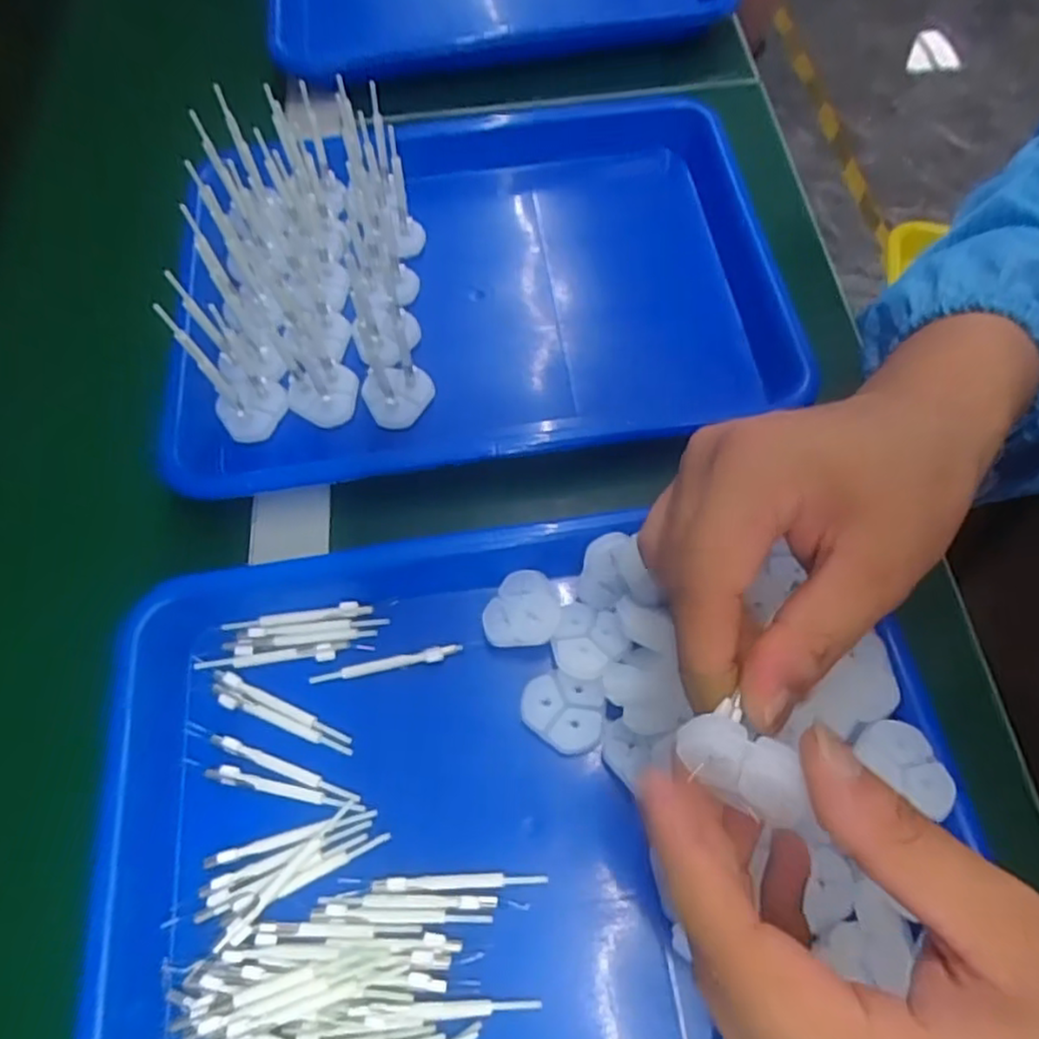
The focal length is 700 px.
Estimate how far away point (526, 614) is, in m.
0.311
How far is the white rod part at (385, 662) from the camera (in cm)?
31.6
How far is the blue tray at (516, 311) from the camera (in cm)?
40.3
